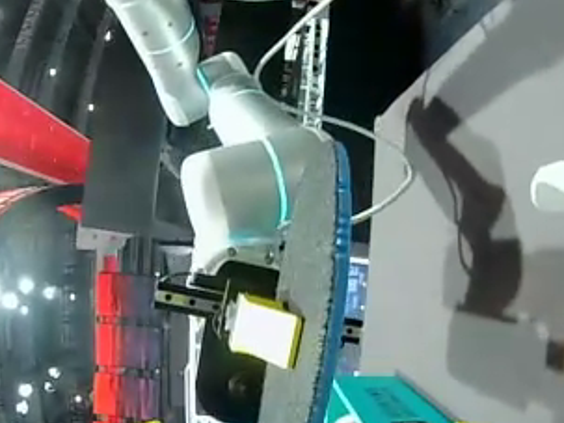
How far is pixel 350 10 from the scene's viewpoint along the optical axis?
9.183ft

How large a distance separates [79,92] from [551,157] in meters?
6.20

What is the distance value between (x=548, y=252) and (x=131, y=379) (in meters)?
6.29

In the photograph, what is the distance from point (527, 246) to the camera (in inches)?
14.94

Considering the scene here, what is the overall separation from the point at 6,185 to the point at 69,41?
7.200ft

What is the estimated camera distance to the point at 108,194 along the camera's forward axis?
256.5 centimetres

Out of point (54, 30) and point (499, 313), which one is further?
point (54, 30)

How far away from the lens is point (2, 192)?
410.2 cm

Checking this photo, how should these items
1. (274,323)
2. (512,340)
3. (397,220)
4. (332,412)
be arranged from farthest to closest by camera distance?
(397,220) → (332,412) → (512,340) → (274,323)

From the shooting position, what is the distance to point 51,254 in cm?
514.5

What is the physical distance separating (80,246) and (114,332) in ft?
4.67

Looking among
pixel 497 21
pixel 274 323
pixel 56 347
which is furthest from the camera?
pixel 56 347

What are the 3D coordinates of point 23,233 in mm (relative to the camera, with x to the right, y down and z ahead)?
(-3518, 113, 4525)

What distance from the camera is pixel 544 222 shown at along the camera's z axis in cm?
35.4

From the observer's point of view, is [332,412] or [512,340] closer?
[512,340]

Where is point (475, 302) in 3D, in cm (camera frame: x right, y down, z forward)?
(26.0, 11.6, 47.4)

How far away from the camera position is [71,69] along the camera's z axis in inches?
195.19

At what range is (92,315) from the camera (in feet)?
18.33

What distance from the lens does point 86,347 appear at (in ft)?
17.97

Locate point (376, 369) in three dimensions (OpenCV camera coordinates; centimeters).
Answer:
(21.6, 36.0, 83.3)

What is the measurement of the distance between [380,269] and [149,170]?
6.929ft

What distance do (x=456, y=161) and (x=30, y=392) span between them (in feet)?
20.18
